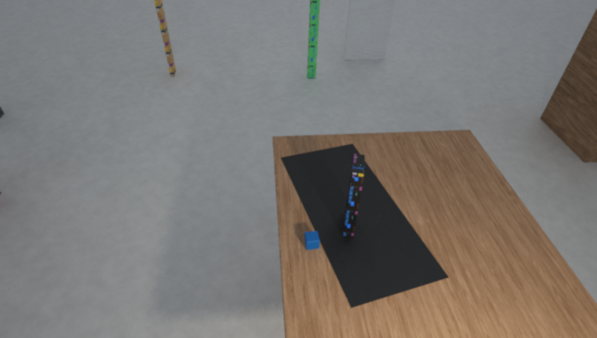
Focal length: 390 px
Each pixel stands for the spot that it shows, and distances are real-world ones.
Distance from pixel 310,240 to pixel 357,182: 23.6 centimetres
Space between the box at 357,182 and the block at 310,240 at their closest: 8.4 centimetres
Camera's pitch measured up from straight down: 49 degrees
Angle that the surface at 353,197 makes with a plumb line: 0 degrees
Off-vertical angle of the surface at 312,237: 88 degrees
